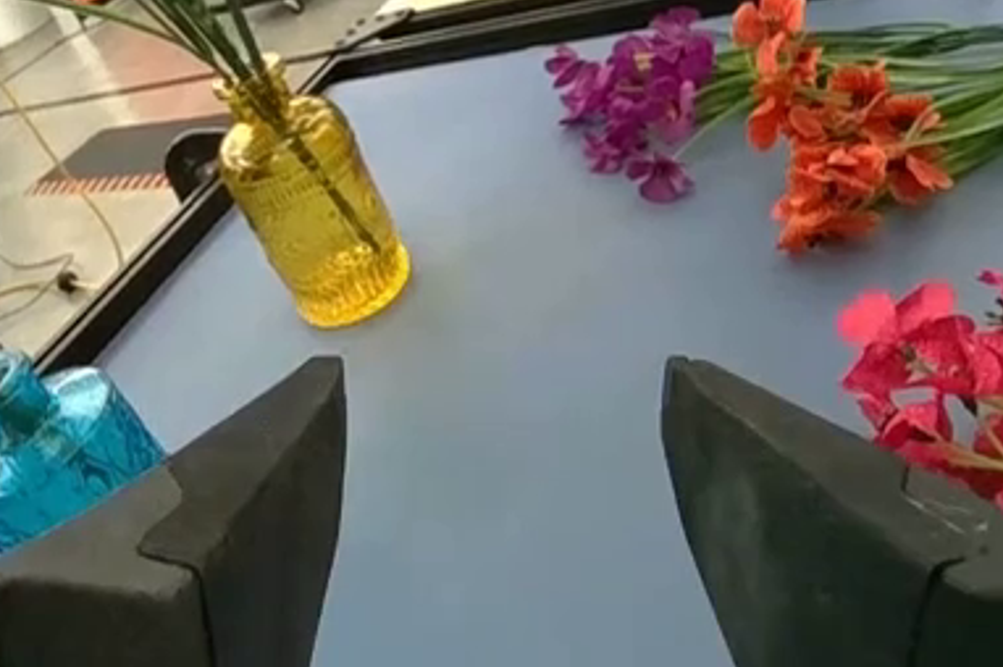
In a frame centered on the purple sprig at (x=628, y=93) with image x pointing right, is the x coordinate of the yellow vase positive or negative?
negative
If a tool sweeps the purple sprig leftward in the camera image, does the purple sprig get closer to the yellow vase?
yes
